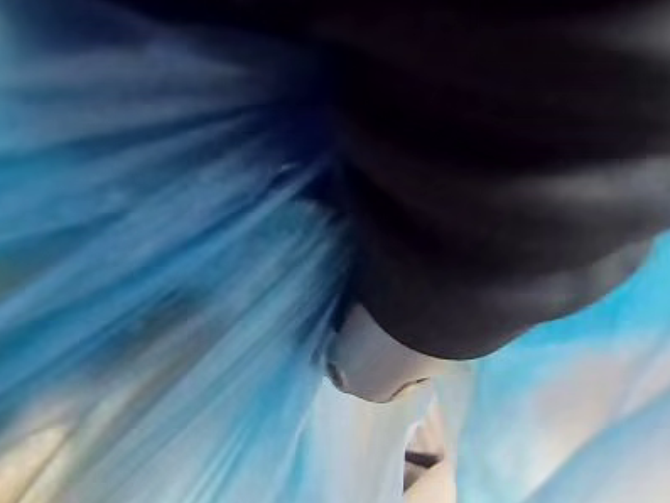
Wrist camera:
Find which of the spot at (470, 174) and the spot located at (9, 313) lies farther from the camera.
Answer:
the spot located at (9, 313)
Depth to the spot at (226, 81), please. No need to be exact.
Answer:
approx. 8 centimeters
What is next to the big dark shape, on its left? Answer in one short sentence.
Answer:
Creased, see-through blue material is to the left of the dark shape.
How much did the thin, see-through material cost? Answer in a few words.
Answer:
Can't tell from the photo.
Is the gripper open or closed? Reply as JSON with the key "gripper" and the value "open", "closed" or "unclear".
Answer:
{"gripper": "unclear"}
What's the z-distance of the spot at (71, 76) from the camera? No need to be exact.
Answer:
approx. 8 centimeters
